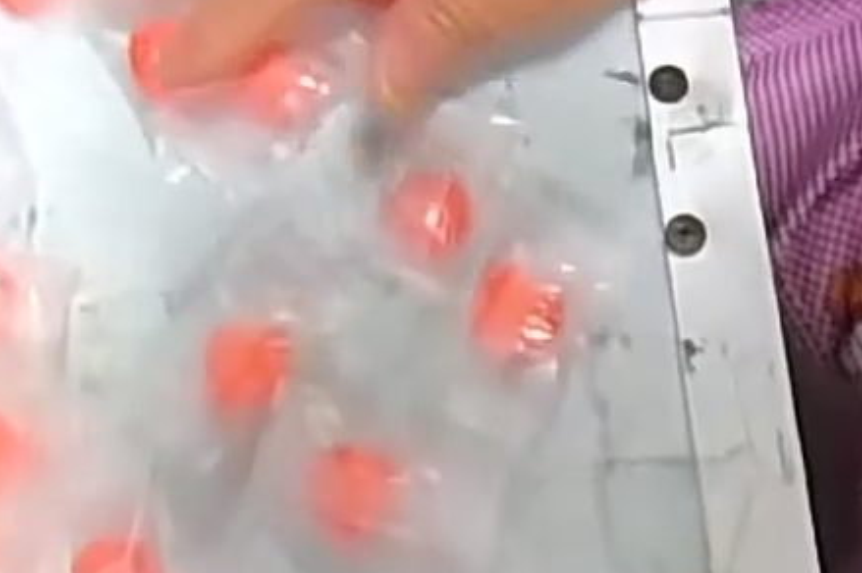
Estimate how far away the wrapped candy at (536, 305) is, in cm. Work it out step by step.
Opposite edges: (529, 249), (529, 375)
Real size ≈ 3.0 cm
Size in the image = 375 − 249 = 126 px
Focal length ≈ 1360 px
Distance = focal length × real size / size in the image = 1360 × 3.0 / 126 = 32.4 cm
